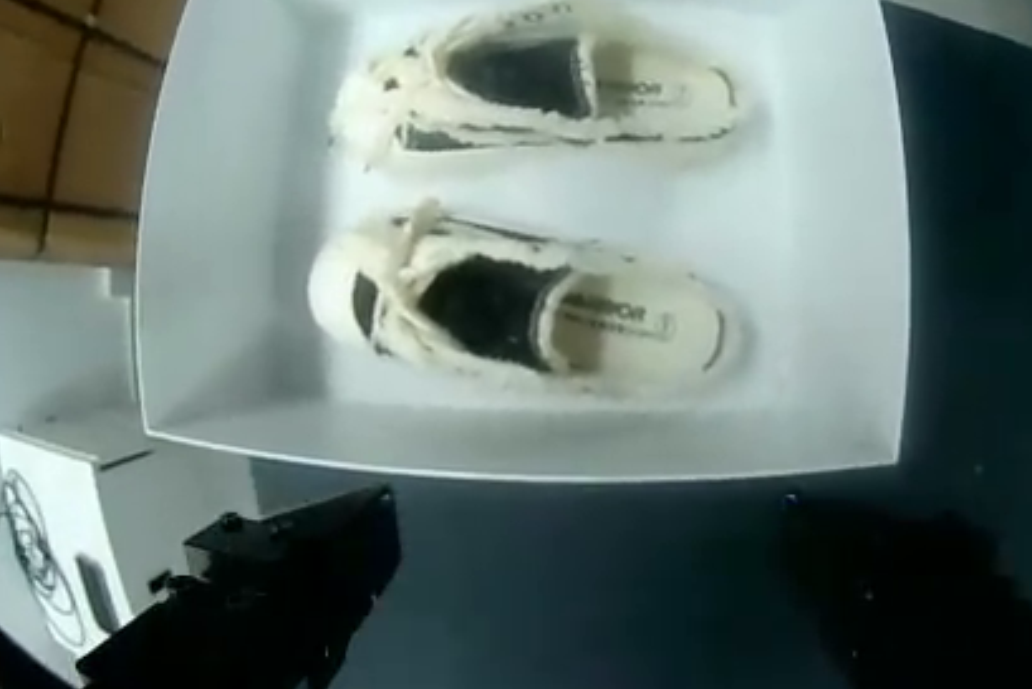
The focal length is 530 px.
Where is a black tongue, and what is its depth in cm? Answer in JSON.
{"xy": [505, 71], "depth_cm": 28.0}
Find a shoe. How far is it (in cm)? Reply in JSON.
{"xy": [473, 299], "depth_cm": 27.6}
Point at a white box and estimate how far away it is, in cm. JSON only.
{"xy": [791, 223], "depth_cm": 34.3}
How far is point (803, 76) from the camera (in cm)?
30.6
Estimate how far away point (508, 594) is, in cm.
34.6
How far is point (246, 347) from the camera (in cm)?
30.8
